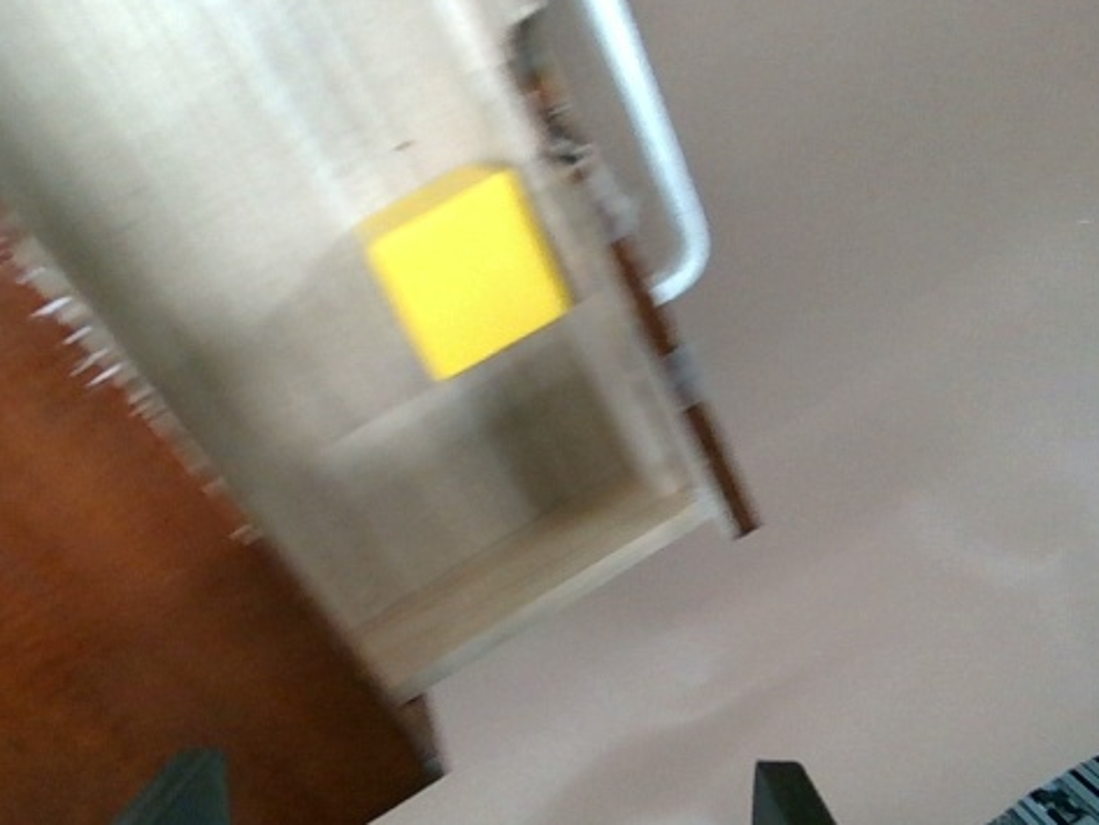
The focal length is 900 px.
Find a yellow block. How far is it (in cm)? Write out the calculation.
Position in the image: (461, 259)
Endpoints: (391, 306), (539, 228)
Size in the image = √((539 - 391)² + (306 - 228)²) = 167 px
Physical size ≈ 5.1 cm
Distance = focal length · physical size / size in the image = 900 · 5.1 / 167 = 27.5 cm
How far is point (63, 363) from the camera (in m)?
0.224
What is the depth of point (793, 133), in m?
0.453
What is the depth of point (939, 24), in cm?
44.6
